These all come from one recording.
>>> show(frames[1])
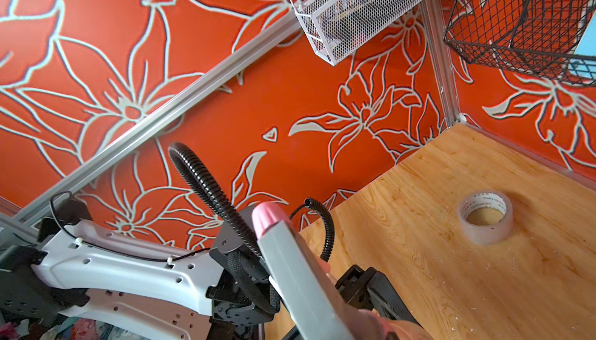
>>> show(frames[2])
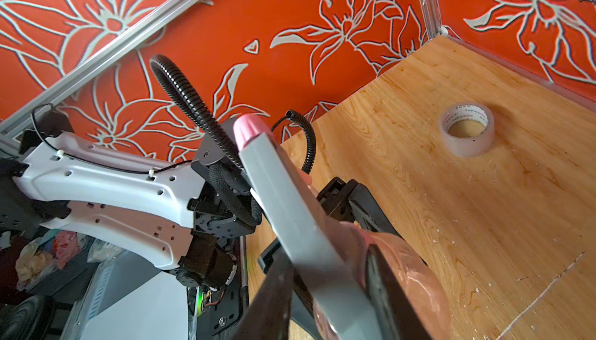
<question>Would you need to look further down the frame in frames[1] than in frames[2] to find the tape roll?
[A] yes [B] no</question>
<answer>[A]</answer>
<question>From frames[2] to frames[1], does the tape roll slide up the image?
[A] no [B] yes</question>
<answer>[A]</answer>
